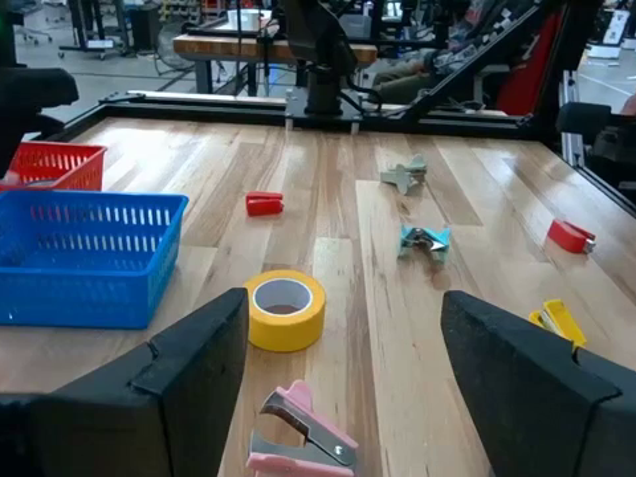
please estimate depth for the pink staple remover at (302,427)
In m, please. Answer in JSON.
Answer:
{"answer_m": 0.230}
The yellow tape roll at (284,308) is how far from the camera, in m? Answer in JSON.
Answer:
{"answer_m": 0.319}
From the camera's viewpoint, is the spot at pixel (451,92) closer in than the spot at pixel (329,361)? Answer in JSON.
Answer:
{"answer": false}
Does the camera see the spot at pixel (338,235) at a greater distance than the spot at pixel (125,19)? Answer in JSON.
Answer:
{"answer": false}
